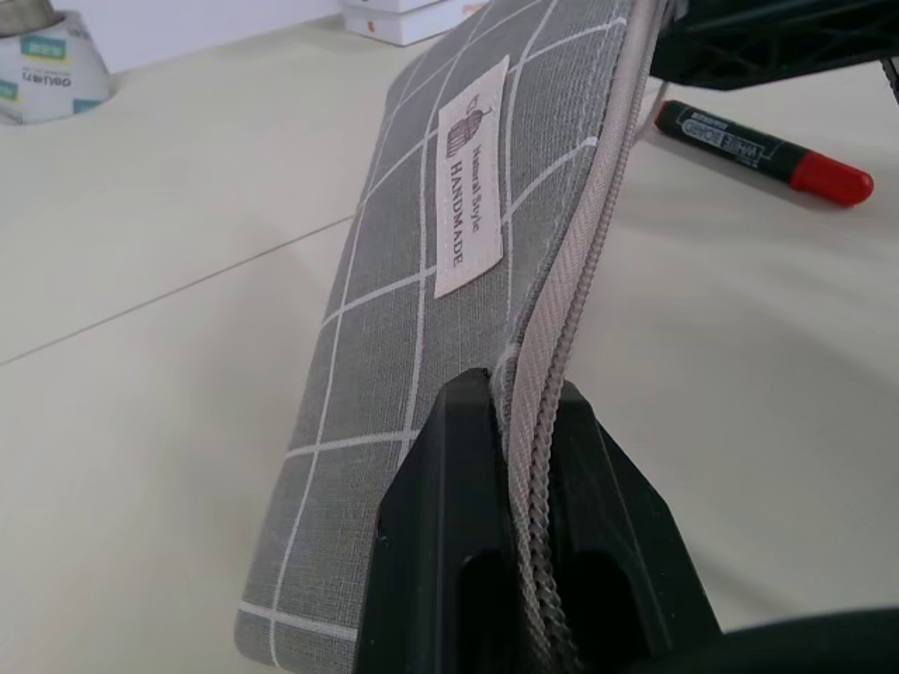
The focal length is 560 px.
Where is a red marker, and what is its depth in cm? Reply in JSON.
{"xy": [809, 172], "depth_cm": 26.7}
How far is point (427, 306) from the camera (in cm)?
13.2
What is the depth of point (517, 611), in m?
0.058
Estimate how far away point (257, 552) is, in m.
0.146
